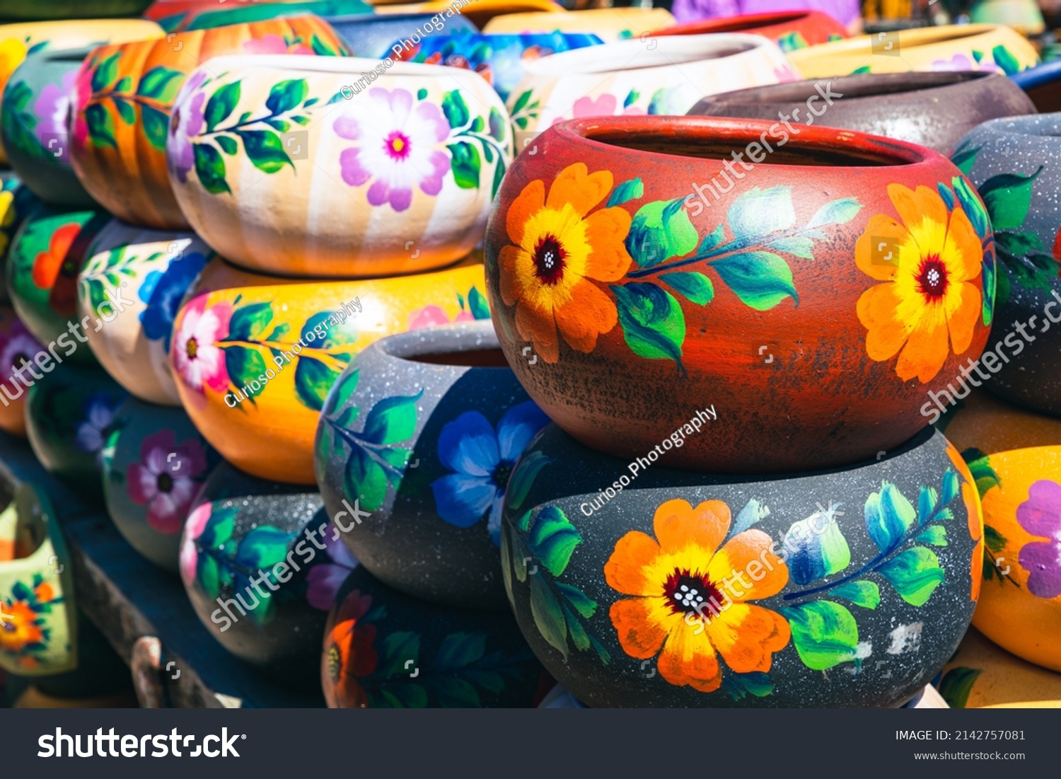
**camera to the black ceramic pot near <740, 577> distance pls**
1.13 metres.

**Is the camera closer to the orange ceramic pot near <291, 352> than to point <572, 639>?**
No.

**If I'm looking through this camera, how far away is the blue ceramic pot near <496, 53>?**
1.87 metres.

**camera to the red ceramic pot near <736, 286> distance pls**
1.10 metres.

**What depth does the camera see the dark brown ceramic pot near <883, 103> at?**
1.38 metres.

